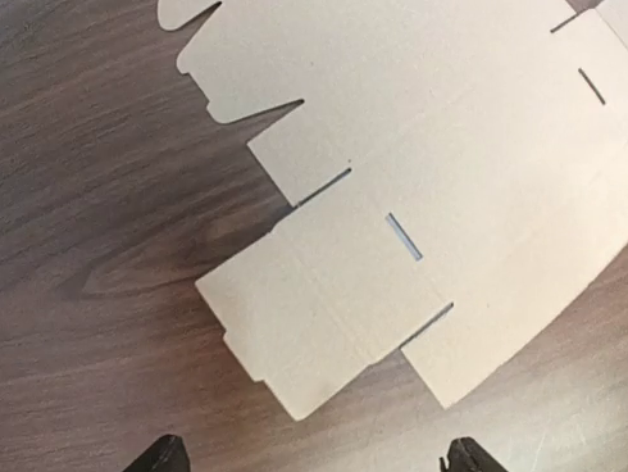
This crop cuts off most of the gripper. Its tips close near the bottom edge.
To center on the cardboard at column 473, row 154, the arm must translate right.
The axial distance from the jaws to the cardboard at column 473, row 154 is 174 millimeters.
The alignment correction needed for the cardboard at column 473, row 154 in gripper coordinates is 91 millimeters to the right and 34 millimeters up.
